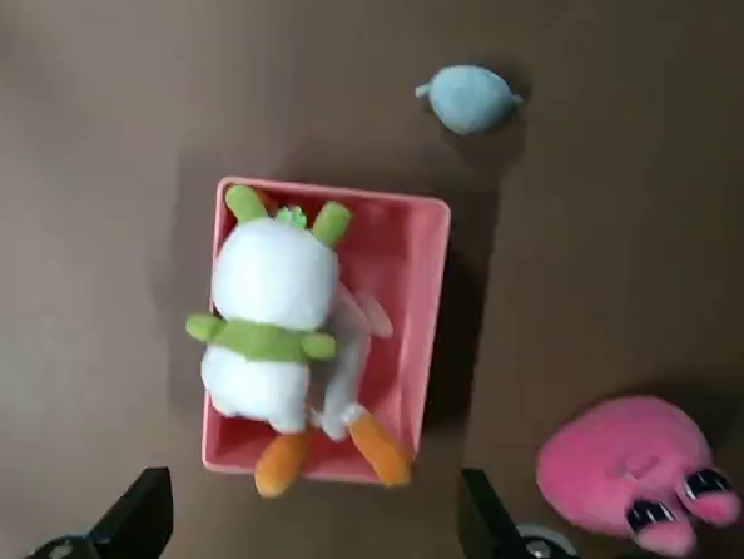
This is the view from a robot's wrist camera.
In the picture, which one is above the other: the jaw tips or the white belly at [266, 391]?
The white belly at [266, 391].
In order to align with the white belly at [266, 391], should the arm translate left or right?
Left.
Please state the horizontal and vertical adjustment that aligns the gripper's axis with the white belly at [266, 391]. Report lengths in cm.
Left by 7 cm, down by 7 cm.
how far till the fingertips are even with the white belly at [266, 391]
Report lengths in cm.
Approximately 31 cm.
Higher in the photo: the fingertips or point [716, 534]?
The fingertips.
